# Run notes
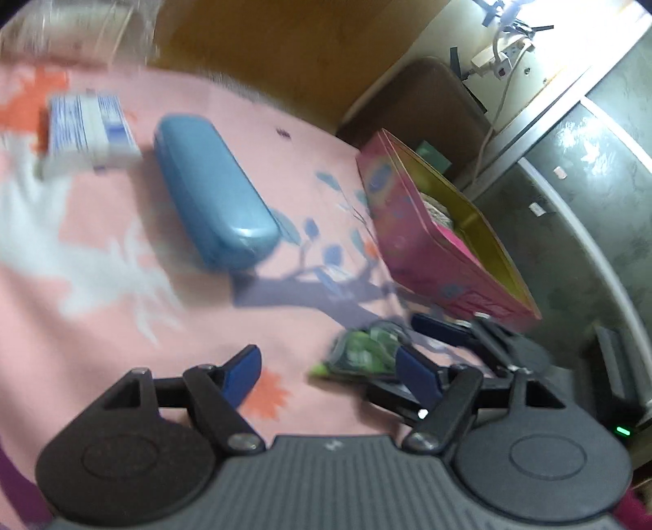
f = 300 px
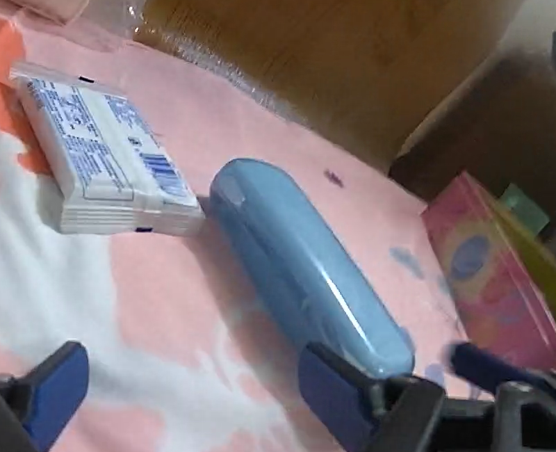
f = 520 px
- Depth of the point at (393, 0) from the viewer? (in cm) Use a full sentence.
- From the viewpoint of this photo, the point at (393, 0) is 49.3cm away.
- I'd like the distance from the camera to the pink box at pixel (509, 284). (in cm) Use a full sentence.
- The z-distance from the camera to the pink box at pixel (509, 284) is 39.2cm.
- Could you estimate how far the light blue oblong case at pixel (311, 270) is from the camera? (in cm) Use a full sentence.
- The scene depth at the light blue oblong case at pixel (311, 270) is 23.1cm.
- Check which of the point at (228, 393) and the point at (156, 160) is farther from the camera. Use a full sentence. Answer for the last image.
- Measured from the camera, the farther of the point at (228, 393) and the point at (156, 160) is the point at (156, 160).
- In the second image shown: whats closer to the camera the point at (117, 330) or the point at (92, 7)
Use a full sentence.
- In the depth comparison of the point at (117, 330) and the point at (92, 7), the closer one is the point at (117, 330).
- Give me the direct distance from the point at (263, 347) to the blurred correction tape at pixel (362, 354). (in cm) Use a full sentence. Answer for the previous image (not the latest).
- The direct distance between the point at (263, 347) and the blurred correction tape at pixel (362, 354) works out to 6.3cm.
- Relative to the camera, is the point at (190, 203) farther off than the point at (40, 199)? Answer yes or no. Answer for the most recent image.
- yes
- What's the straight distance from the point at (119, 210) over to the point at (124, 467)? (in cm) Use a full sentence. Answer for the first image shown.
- Taking depth into account, the point at (119, 210) and the point at (124, 467) are 15.8cm apart.
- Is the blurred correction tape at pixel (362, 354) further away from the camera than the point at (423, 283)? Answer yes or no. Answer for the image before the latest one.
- no
